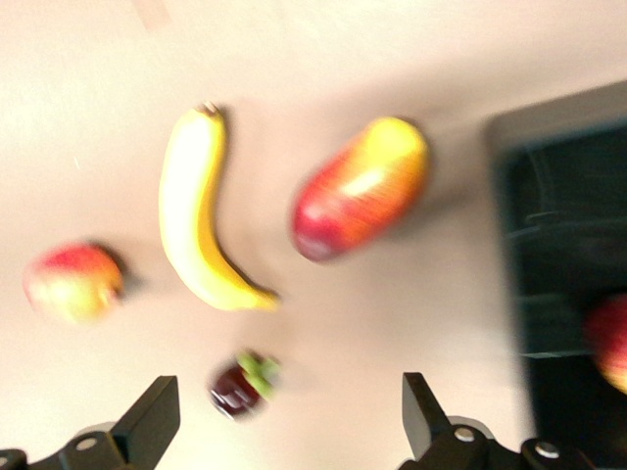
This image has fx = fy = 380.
### Locate the oblong red-and-yellow fruit with one point.
[360, 189]

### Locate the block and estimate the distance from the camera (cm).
I'd need a view that shows the block, and this one doesn't.

### From where the camera sits, does pixel [63, 185] lie nearer than pixel [82, 102]?
Nope.

